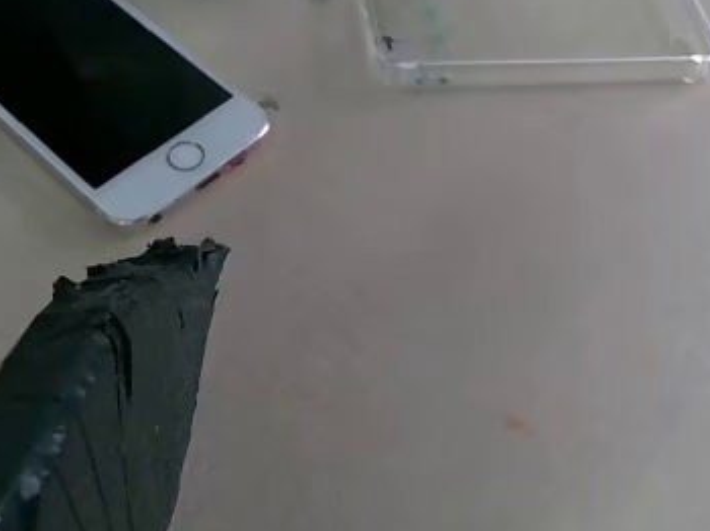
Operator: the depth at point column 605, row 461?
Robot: Its depth is about 18.6 centimetres.
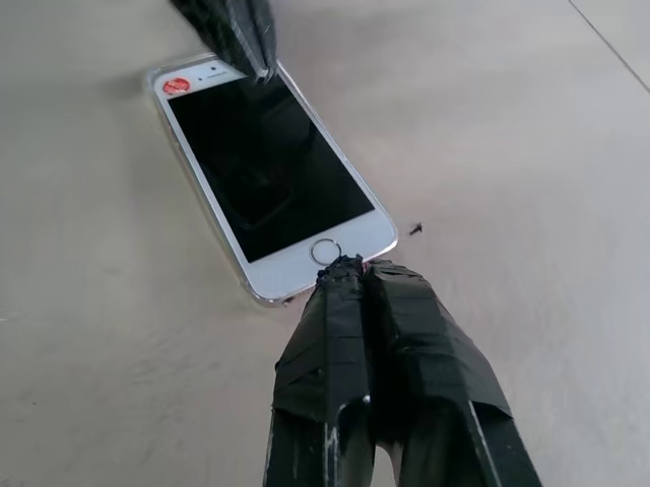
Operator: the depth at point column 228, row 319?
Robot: Its depth is about 13.6 centimetres.
